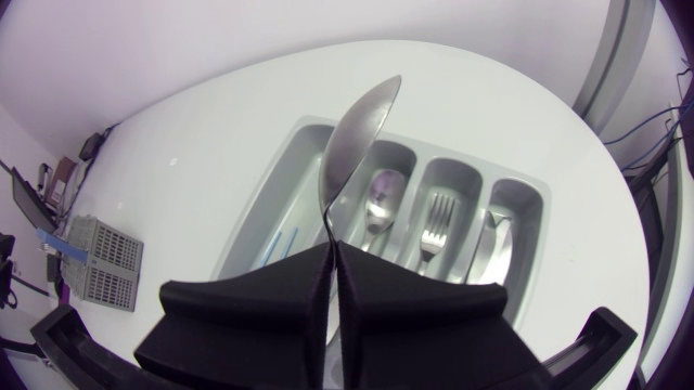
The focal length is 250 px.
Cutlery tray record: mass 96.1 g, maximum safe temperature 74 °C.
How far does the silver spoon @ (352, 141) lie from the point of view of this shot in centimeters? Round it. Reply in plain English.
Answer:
Around 9 cm.
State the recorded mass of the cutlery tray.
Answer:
The recorded mass of the cutlery tray is 96.1 g.
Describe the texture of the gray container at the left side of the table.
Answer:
Its sides have a grid of small openings, like a basket.
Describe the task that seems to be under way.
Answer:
Cutlery seems to be getting sorted into a divided tray.
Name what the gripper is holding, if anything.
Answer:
A metal spoon
